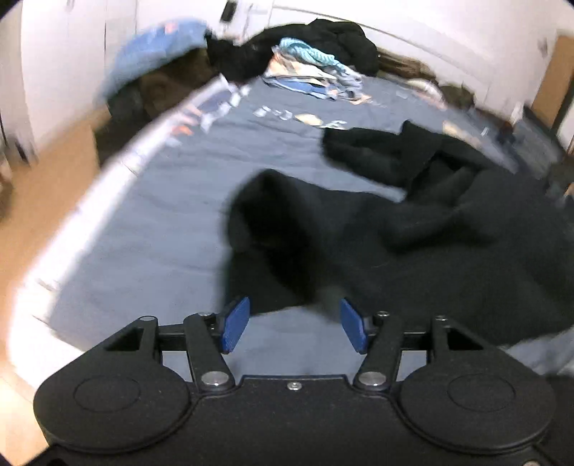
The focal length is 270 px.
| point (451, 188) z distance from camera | 33.6 cm |
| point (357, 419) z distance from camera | 4.7 cm |
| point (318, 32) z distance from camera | 119.3 cm |
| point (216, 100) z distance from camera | 56.3 cm |
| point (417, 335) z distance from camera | 9.1 cm |
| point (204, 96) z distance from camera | 58.6 cm |
